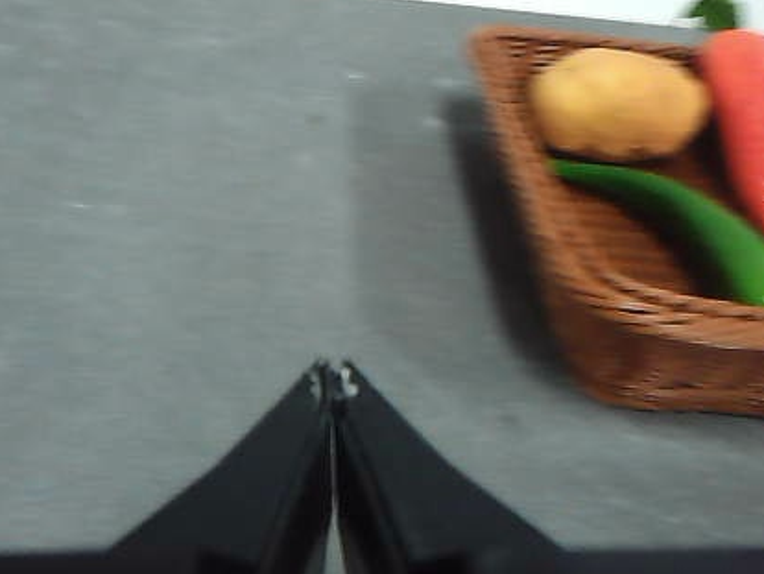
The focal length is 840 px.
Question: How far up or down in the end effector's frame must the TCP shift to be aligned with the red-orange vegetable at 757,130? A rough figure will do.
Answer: It's 4 centimetres down.

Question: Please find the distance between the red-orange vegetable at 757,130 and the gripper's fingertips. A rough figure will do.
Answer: I estimate 40 centimetres.

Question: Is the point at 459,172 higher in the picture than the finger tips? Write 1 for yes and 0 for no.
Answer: 1.

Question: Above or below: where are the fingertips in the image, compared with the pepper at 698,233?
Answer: In the image, the fingertips are below the pepper at 698,233.

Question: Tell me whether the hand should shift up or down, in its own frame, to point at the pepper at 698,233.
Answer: It's down.

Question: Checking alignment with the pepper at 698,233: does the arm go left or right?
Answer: I'm going with right.

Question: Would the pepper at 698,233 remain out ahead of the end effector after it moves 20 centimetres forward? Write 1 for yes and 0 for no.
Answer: 1

